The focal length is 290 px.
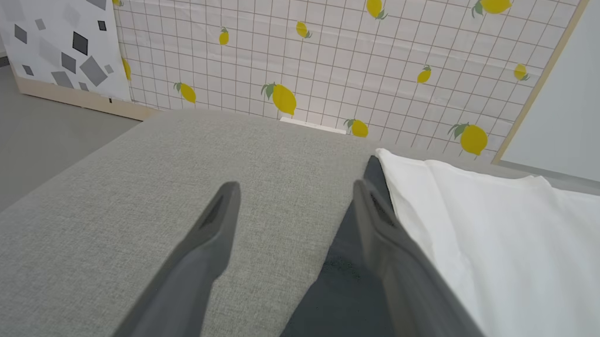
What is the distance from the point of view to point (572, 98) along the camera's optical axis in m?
0.913

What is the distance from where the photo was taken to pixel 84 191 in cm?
26.3

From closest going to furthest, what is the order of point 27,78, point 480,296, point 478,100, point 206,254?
point 206,254 < point 480,296 < point 478,100 < point 27,78

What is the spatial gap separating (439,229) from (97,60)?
118.8 cm

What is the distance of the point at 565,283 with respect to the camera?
0.229 meters

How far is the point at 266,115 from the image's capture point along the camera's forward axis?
966mm

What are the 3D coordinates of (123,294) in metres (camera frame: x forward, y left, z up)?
(0.181, 0.117, -0.084)

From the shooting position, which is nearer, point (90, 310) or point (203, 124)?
point (90, 310)

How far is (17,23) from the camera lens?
94.8 centimetres

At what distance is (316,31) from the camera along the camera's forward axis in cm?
80.1

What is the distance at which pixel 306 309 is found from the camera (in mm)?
181

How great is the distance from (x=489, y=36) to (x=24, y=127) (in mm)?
1543

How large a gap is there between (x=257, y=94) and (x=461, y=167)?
696mm

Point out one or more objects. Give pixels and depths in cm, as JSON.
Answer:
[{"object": "garment", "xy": [526, 262], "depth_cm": 24.2}]

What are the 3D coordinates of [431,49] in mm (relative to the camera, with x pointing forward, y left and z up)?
(778, -351, 319)

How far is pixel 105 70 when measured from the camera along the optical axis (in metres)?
0.985

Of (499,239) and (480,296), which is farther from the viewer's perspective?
(499,239)

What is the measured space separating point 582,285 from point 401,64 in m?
0.699
